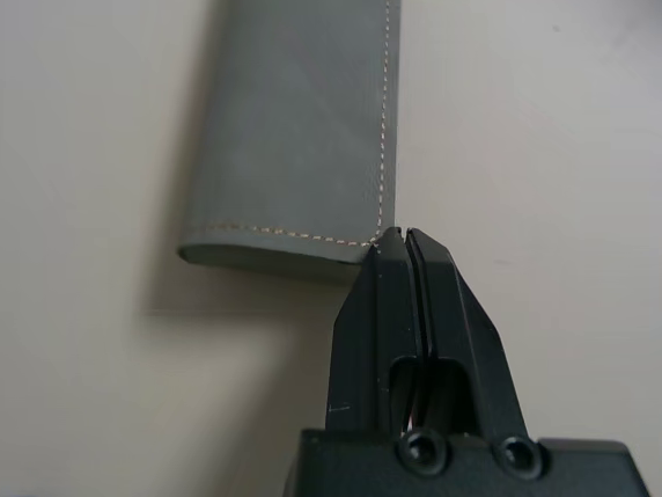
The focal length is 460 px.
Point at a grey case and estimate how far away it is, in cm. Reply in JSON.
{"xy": [294, 192], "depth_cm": 12.5}
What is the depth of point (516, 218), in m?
0.18
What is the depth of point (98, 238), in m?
0.15
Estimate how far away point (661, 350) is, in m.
0.17
